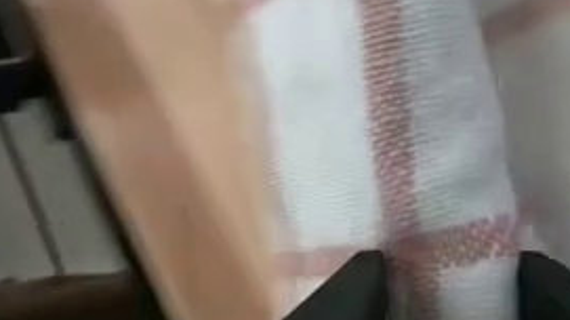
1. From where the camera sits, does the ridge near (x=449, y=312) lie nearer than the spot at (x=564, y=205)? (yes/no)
Yes.
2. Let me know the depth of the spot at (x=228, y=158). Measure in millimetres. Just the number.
210
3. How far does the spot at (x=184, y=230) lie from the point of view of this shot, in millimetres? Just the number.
233
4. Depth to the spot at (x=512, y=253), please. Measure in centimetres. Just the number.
10.0
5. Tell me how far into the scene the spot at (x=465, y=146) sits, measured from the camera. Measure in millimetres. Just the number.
103
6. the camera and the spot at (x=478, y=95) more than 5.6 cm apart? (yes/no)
Yes.
